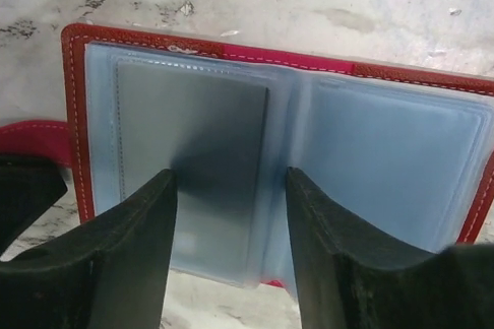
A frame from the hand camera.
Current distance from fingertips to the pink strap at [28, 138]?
About 0.085 meters straight-line.
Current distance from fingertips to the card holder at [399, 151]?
About 0.061 meters straight-line.
